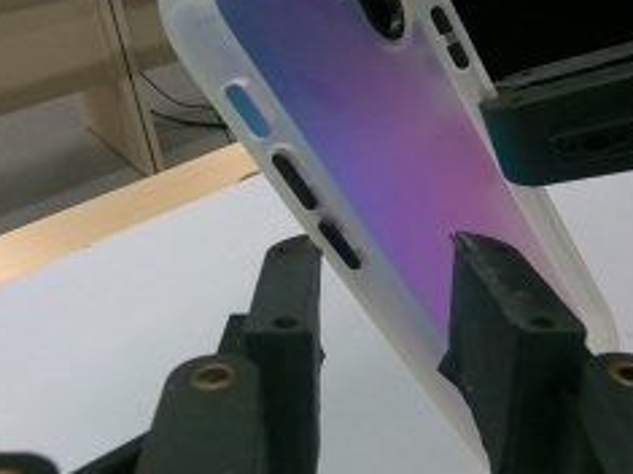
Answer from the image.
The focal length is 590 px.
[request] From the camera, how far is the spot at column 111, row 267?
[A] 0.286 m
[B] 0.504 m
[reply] [B]
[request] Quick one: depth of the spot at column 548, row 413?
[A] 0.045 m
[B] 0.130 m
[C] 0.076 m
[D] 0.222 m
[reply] [C]
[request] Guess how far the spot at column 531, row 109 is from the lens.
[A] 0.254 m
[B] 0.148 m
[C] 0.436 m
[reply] [B]
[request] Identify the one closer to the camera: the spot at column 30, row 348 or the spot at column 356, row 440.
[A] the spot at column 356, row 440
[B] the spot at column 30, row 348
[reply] [A]
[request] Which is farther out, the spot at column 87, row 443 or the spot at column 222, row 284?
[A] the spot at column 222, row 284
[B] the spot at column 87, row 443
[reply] [A]
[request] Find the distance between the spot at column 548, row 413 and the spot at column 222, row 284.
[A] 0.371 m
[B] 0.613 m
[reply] [A]
